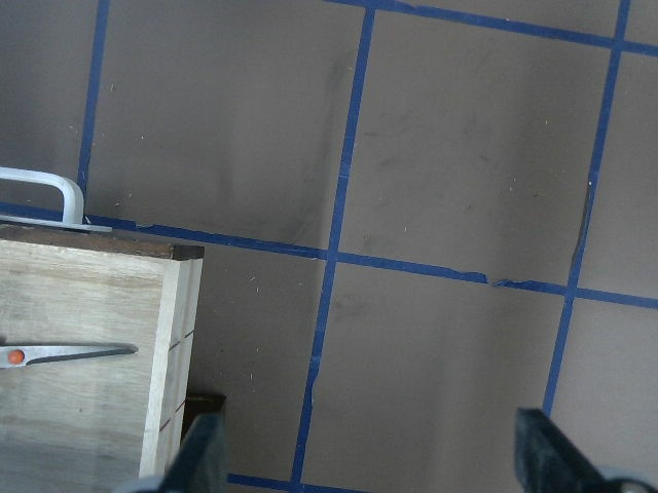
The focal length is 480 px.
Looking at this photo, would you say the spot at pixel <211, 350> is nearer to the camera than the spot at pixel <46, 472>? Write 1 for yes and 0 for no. 0
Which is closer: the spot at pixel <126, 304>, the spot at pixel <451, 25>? The spot at pixel <126, 304>.
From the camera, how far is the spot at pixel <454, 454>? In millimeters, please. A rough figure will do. 478 millimetres.
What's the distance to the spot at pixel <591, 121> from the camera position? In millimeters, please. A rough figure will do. 448 millimetres.
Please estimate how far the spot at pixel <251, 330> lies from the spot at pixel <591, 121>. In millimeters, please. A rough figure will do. 379 millimetres.
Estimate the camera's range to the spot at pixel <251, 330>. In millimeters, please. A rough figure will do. 461 millimetres.
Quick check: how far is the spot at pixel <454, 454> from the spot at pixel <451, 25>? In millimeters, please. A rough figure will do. 414 millimetres.
